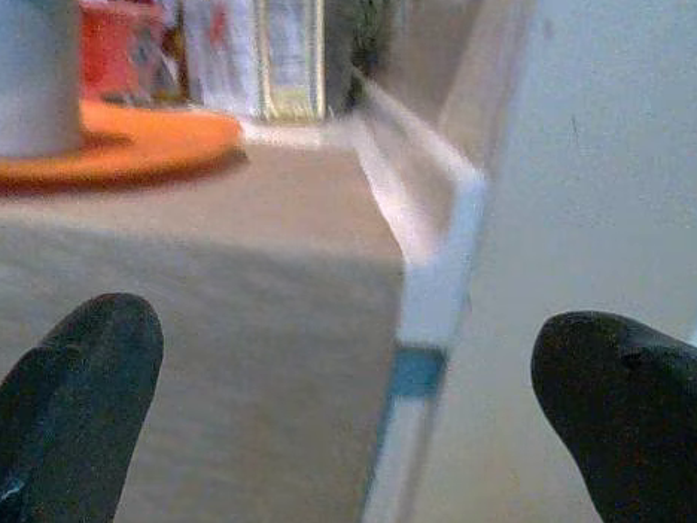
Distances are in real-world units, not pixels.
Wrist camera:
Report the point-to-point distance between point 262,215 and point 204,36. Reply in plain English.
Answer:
Roughly 366 mm in a straight line.
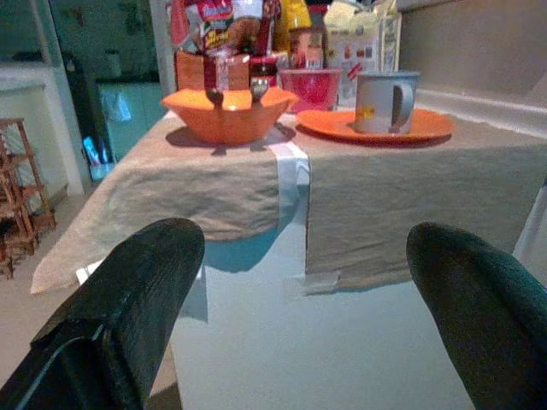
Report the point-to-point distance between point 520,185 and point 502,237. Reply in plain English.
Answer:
Roughly 83 mm in a straight line.
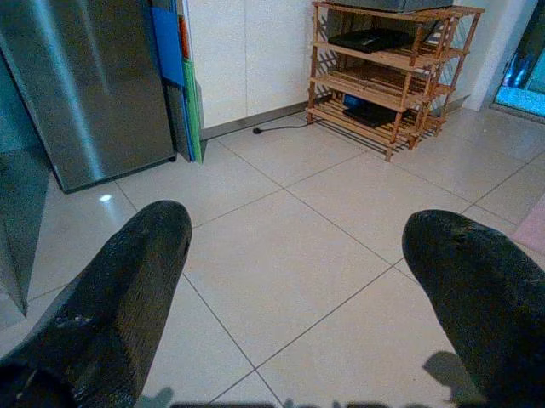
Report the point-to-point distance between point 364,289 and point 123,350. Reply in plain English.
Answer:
Roughly 1039 mm in a straight line.
